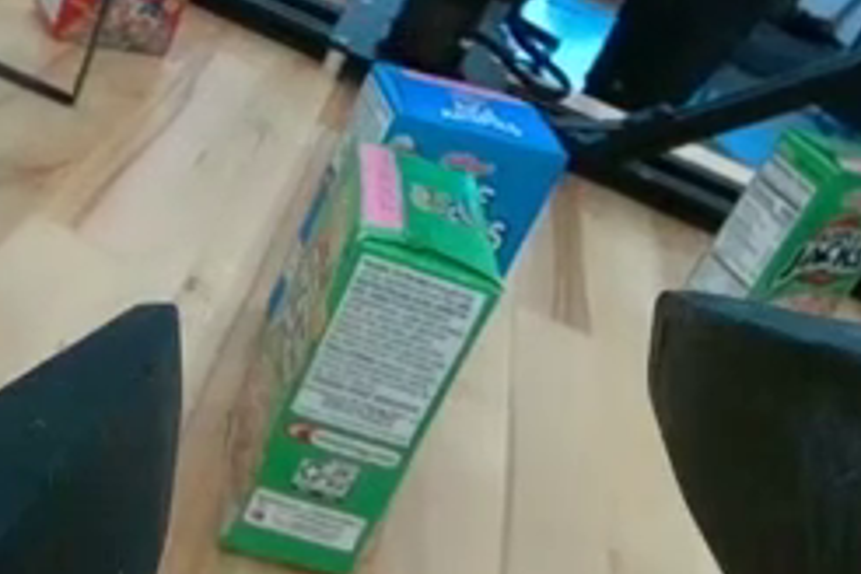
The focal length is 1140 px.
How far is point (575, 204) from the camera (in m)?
0.73
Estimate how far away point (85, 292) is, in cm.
45.0
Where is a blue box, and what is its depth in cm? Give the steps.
Location: (456, 124)
Edges: (382, 63), (541, 210)
Span in pixels = sqrt((541 - 382)^2 + (210 - 63)^2) = 217 px
Real span ≈ 8.3 cm
Depth = focal length * real span / span in pixels = 1140 * 8.3 / 217 = 43.6 cm
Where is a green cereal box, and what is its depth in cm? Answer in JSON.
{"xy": [806, 232], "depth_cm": 59.5}
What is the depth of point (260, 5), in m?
0.79
